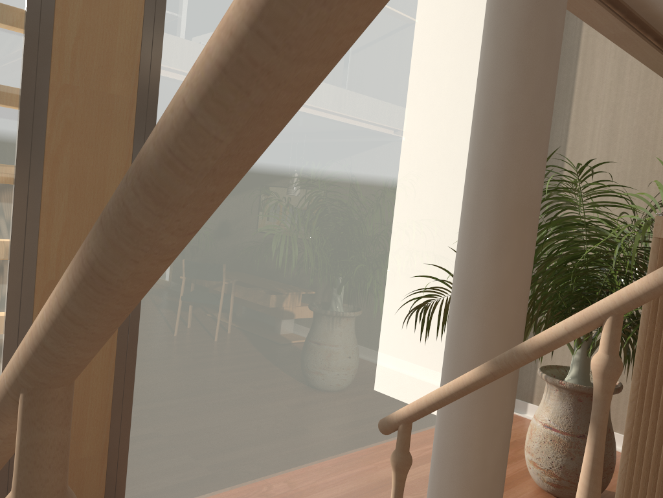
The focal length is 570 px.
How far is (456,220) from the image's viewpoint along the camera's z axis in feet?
14.1

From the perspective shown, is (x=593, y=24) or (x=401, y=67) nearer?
(x=593, y=24)

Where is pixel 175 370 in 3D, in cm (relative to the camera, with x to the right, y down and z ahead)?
(-77, 60, 283)

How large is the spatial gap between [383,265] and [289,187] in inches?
37.7

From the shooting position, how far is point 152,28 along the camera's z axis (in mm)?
2530

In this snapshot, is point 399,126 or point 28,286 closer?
point 28,286

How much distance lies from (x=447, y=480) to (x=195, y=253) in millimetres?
1740

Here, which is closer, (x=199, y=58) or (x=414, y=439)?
(x=199, y=58)

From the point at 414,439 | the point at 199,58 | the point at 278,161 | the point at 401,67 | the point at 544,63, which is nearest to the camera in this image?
the point at 199,58

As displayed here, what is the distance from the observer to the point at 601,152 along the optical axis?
14.9 ft

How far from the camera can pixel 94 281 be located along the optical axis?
273 millimetres

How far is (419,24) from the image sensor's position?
375cm

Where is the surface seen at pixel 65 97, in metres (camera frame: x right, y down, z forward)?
(-1.08, -0.61, 2.32)

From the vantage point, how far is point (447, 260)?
169 inches

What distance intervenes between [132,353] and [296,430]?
4.01ft

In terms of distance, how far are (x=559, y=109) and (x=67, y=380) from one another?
505 cm

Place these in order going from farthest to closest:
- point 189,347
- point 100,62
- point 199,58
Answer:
point 189,347 > point 100,62 > point 199,58

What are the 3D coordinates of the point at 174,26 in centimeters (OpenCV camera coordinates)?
(-72, -101, 262)

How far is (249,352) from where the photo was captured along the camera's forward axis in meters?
3.13

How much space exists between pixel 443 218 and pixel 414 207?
0.35 m

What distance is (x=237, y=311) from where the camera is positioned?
304 centimetres

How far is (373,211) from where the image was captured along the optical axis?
3673 millimetres

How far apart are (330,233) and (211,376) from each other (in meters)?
1.08
